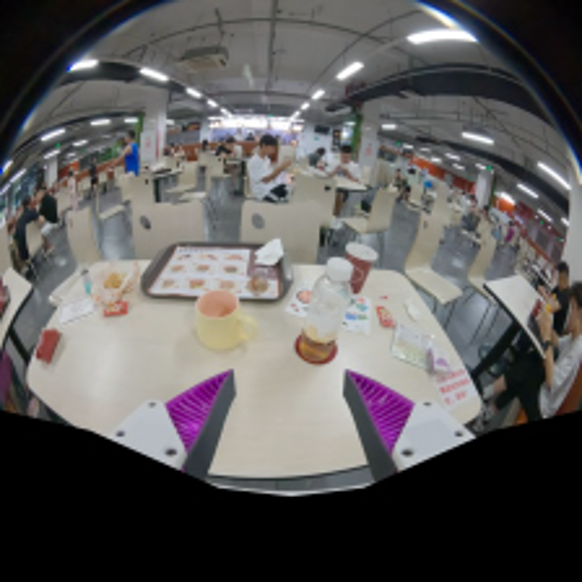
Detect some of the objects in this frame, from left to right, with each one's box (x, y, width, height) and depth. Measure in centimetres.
red sauce packet: [104, 301, 23, 16], 46.4 cm
beige chair: [133, 200, 72, 60], 82.2 cm
brown serving tray: [140, 242, 154, 62], 65.0 cm
yellow mug: [195, 291, 62, 60], 38.1 cm
beige chair: [239, 200, 81, 65], 95.3 cm
white crumpled tissue: [255, 239, 28, 29], 70.9 cm
beige chair: [291, 174, 44, 57], 176.1 cm
clear plastic bottle: [299, 257, 54, 107], 34.4 cm
beige chair: [340, 190, 58, 62], 197.1 cm
red paper cup: [346, 244, 33, 50], 56.7 cm
red sauce packet: [377, 307, 18, 20], 56.5 cm
beige chair: [405, 216, 57, 101], 151.8 cm
beige chair: [408, 179, 16, 34], 440.4 cm

